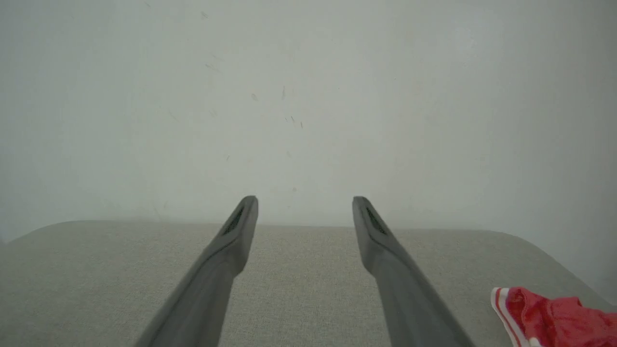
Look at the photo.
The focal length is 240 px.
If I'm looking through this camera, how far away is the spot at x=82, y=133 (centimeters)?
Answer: 58.1 centimeters
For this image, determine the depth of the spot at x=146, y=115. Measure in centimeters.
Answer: 54.7 centimeters
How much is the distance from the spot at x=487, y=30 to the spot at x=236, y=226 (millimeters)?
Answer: 565 millimeters
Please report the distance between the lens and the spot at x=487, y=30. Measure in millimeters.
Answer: 421 millimeters
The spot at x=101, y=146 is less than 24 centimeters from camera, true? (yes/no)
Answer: No
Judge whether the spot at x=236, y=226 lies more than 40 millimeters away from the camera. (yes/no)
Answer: Yes
